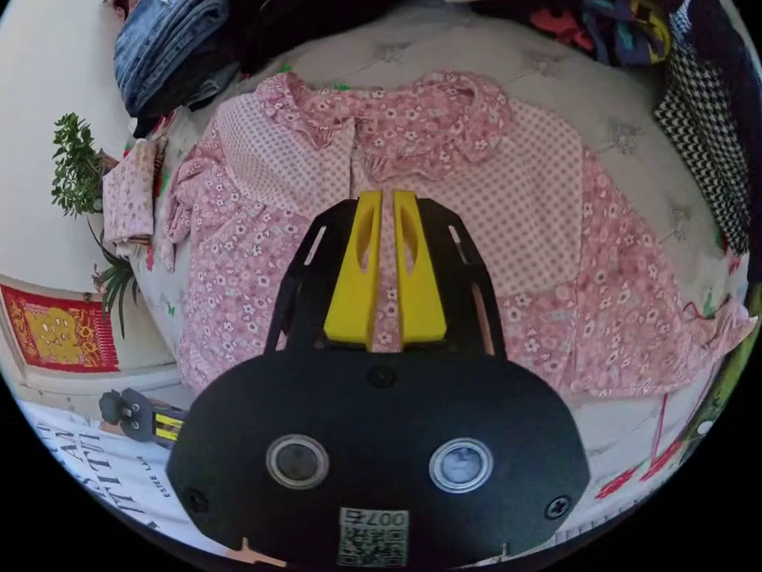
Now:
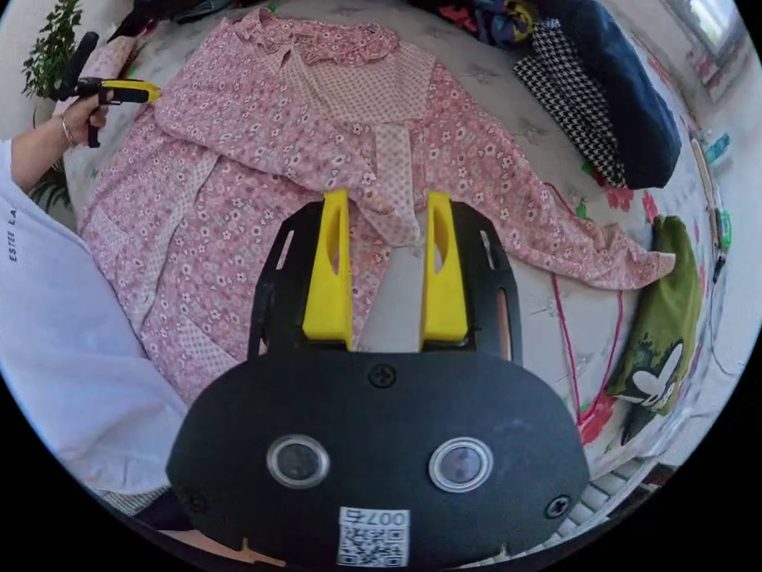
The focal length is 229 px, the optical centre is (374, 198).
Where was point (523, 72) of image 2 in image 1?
[668, 121]
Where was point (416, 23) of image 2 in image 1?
[508, 49]
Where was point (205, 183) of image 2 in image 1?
hidden
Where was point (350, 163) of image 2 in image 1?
hidden
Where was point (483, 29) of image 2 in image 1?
[601, 43]
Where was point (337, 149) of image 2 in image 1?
hidden
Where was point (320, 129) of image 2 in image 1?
hidden
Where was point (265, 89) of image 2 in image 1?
hidden
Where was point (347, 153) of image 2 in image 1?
hidden
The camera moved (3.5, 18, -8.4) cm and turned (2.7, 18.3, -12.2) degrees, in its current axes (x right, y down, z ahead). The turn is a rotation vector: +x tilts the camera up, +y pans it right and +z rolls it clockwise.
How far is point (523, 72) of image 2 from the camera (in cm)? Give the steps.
Match in image 1: (668, 121)
Lens distortion: too large to triangulate
Depth by eye ~ 27.6 cm
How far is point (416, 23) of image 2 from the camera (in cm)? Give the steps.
Match in image 1: (508, 49)
Lens distortion: too large to triangulate
Depth by eye ~ 33.4 cm
